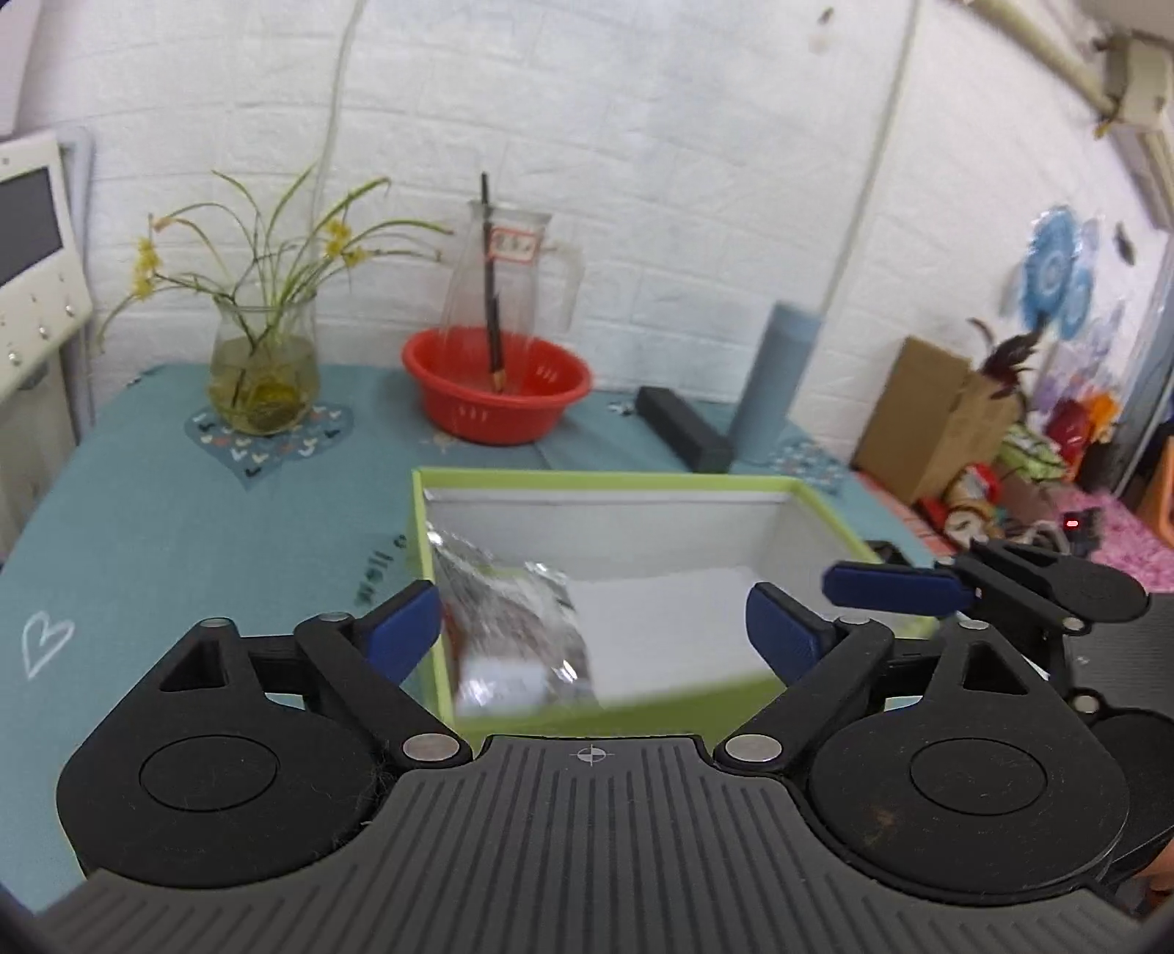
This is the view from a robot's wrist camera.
Input: Turning the image 90 degrees counterclockwise, in which half would the grey cylinder at pixel column 789, row 339 land, bottom or top?
Output: top
Input: Which half of the photo, left or right, would you crop off to keep the grey cylinder at pixel column 789, row 339?
Output: left
Input: Which way does the teal cloth at pixel column 148, row 538 travel if it's shoved inward, toward the photo's middle, right or left?
Output: right
